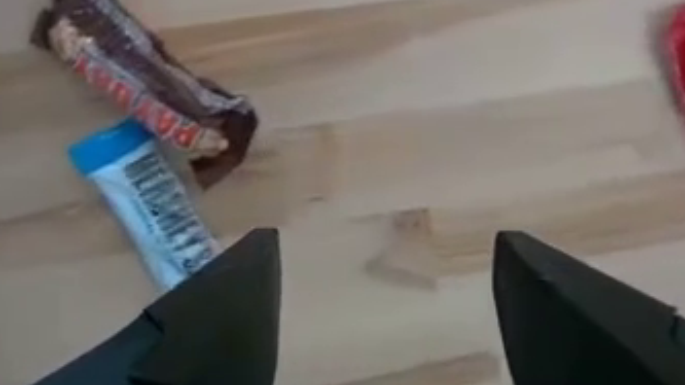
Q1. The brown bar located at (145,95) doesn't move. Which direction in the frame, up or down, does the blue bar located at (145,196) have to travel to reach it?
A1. up

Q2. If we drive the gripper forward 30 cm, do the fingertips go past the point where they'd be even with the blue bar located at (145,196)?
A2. yes

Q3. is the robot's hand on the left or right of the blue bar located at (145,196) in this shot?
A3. right

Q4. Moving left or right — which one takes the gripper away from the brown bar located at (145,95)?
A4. right

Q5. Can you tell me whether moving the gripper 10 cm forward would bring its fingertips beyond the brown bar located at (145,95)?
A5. no

